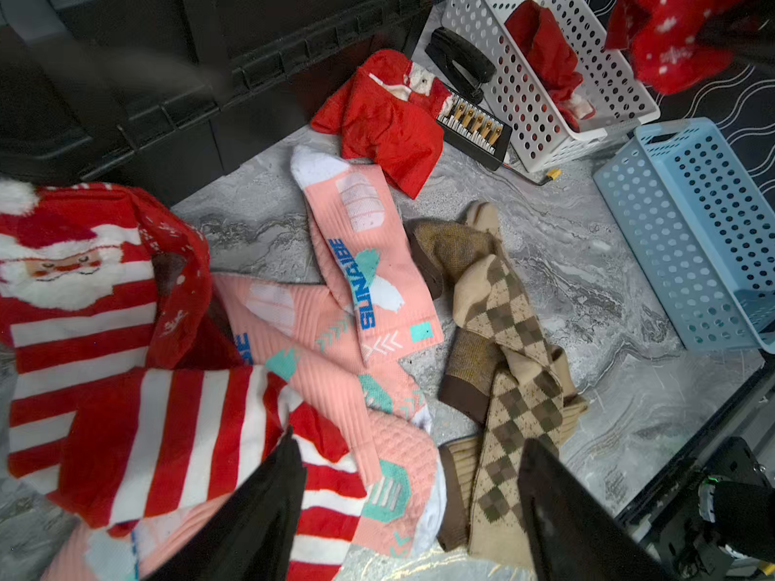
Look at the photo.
**Left/right offset of the striped sock located at (166, 427) with respect to the end effector? No need to be exact.**
Left by 138 mm

**Question for the scene: gripper goes 100 mm ahead in its facing direction — is the striped sock located at (166, 427) still beyond it? Answer yes or no.**
No

